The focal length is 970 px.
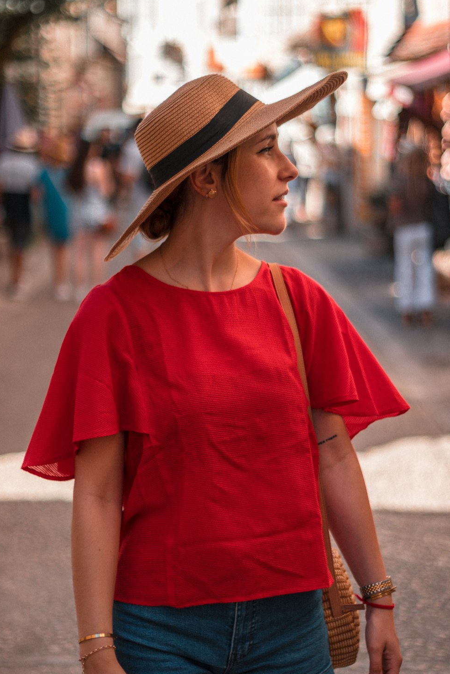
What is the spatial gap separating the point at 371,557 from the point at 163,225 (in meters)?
0.83

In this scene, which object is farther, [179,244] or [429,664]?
[429,664]

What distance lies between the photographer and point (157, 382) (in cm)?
184

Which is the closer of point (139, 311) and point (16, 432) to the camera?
point (139, 311)

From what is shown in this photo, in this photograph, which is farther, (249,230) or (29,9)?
(29,9)

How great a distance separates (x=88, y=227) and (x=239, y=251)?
982 cm

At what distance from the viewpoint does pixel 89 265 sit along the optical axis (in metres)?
12.3

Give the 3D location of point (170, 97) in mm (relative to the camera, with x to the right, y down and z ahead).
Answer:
(-108, -476, 1924)

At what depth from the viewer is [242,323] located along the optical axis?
75.6 inches

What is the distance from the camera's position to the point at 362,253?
1754 cm

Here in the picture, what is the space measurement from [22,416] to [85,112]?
4973 cm

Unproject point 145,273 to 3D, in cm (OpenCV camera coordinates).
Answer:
(-16, -13, 194)

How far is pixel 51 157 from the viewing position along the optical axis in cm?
1202

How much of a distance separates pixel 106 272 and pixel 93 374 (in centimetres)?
1277

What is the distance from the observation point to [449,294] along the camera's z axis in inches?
461

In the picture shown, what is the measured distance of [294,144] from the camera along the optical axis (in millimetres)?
28270

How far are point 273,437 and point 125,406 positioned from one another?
0.29m

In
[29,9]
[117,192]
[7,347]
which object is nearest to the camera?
[7,347]

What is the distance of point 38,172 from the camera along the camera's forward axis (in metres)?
12.3

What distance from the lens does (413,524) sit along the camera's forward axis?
4.84 meters

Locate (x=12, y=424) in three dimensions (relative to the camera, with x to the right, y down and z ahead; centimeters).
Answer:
(-146, 60, 663)

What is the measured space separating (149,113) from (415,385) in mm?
5992

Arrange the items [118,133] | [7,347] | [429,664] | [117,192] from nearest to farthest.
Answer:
[429,664] → [7,347] → [117,192] → [118,133]
